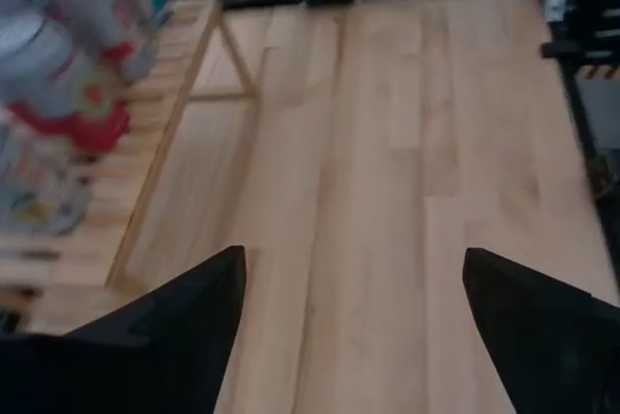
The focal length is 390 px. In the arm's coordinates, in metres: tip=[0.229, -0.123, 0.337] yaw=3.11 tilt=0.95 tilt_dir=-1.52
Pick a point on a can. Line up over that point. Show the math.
Can: at (55, 81)
Where the gripper would land: (375, 407)
Error right in the picture ≈ -0.248 m
Error up in the picture ≈ 0.221 m
Picture right, in the arm's axes = (cos(yaw), sin(yaw)) = (cos(3.11), sin(3.11)) = (-1.000, 0.032)
Picture up, in the arm's axes = (-sin(yaw), cos(yaw)) = (-0.032, -1.000)
Move = error right × picture right + error up × picture up = -0.248 × (-1.000, 0.032) + 0.221 × (-0.032, -1.000) = (0.241, -0.229) m
New position = tip + move = (0.229, -0.123) + (0.241, -0.229) = (0.470, -0.352) m
Length of the move = √(0.241² + (-0.229)²) = 0.332 m
Lined up before the move (within 0.02 m)? 0.332 ≥ 0.02, so no
